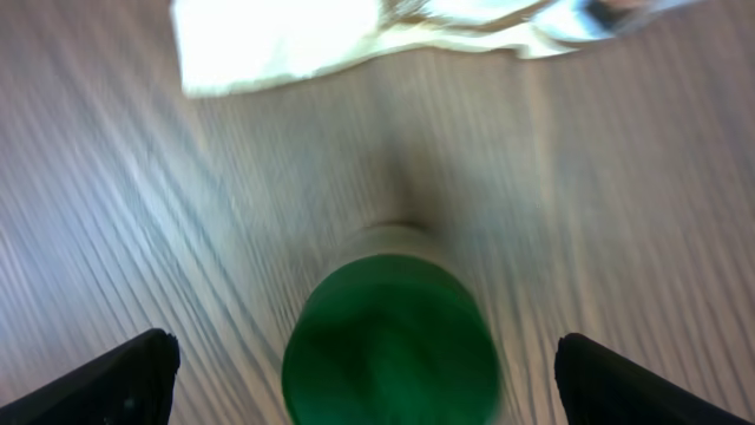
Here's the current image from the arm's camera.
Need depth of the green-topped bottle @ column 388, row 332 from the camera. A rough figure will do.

I'd estimate 0.10 metres.

